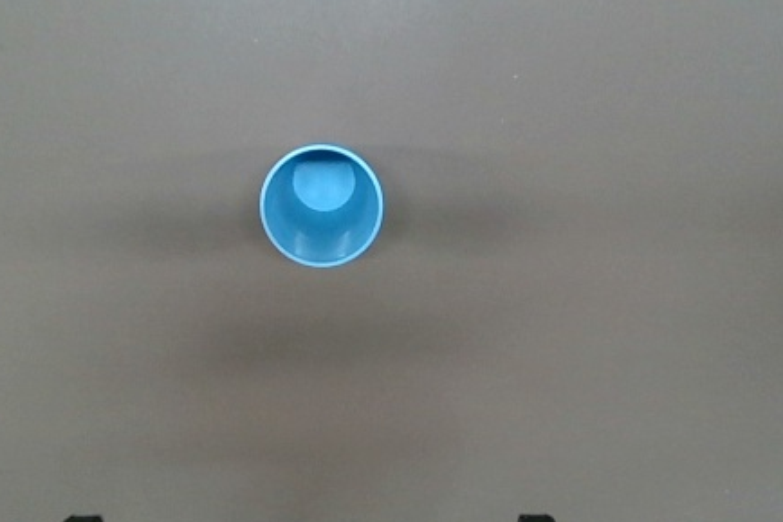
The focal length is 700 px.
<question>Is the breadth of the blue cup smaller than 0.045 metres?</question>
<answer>No.</answer>
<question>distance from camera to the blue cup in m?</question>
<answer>~0.544 metres.</answer>
